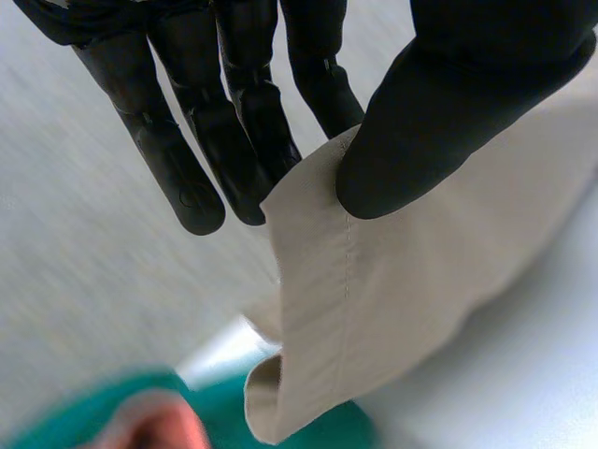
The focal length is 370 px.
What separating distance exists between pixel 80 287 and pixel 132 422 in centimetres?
36.2

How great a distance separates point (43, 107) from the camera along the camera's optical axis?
1.728ft

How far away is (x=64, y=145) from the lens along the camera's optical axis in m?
0.534

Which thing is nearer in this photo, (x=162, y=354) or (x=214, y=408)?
(x=214, y=408)

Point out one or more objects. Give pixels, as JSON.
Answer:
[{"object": "tan cloth", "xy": [392, 282]}]

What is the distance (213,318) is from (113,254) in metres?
0.185

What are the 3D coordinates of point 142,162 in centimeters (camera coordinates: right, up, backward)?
(-24.8, 10.3, -57.6)

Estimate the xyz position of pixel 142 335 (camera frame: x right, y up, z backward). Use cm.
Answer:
(-24.3, -16.6, -56.4)

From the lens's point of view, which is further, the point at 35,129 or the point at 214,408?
the point at 35,129

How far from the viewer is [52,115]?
0.530 m

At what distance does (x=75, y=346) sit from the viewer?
52.8cm

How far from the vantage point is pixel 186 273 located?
1.947 ft

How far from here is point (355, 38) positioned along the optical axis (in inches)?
29.25

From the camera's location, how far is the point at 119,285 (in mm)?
554

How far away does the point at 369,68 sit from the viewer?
0.753m

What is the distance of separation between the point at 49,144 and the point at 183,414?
1.531 feet

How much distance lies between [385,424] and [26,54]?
0.650 meters
